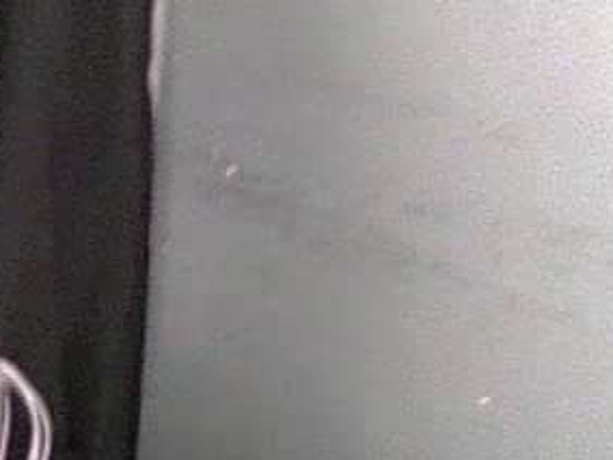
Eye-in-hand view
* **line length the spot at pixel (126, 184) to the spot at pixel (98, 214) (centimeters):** 4.9
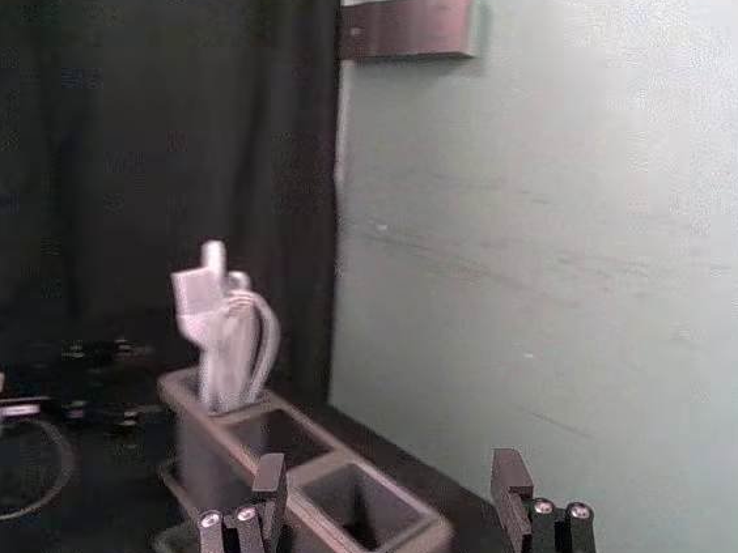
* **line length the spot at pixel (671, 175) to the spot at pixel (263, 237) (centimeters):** 68.2
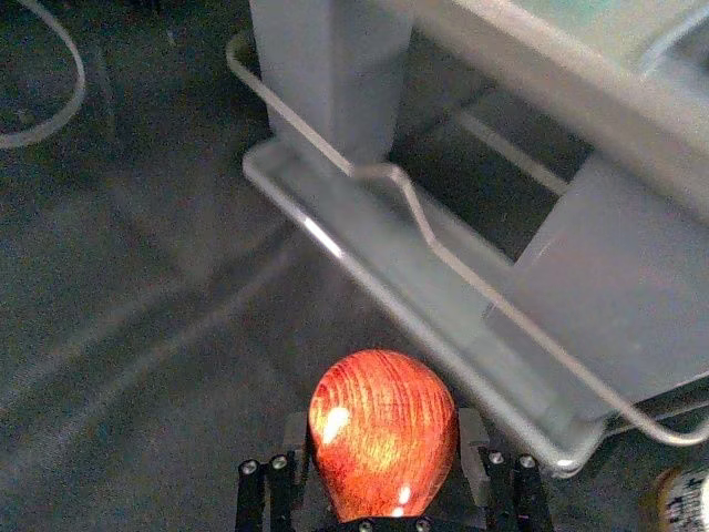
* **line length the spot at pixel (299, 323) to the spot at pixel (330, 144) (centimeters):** 9.1
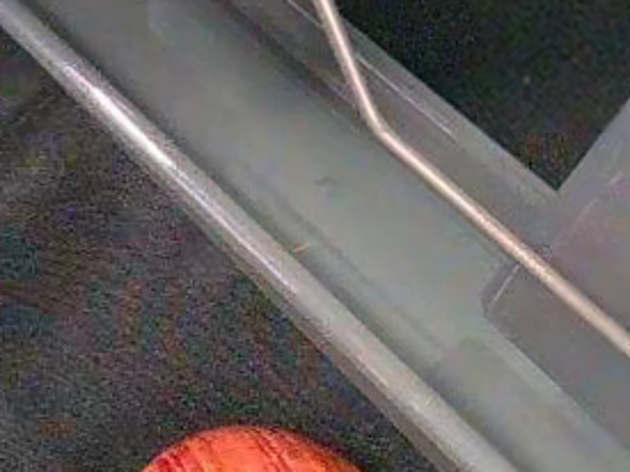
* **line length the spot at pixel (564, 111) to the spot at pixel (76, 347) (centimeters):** 14.9
